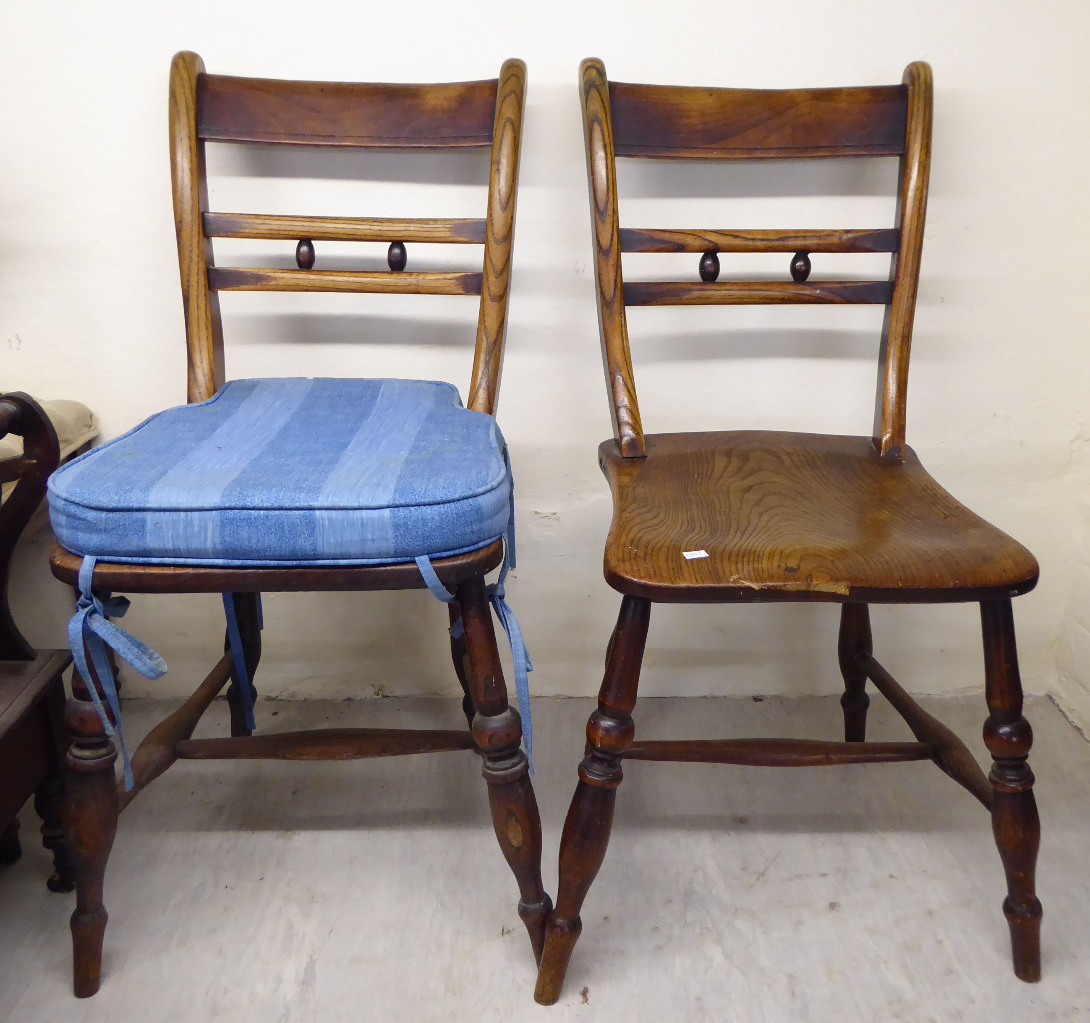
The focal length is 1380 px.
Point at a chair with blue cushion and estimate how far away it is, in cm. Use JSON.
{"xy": [304, 472], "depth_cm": 116.9}
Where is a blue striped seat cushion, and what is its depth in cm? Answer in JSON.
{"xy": [291, 480], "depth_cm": 115.2}
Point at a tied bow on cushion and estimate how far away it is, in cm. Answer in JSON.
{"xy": [95, 644], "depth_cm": 119.7}
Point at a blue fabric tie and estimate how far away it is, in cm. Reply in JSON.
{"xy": [501, 615], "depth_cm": 128.9}
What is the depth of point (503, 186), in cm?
140.7
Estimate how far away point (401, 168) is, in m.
1.571
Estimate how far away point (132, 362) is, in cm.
164.1
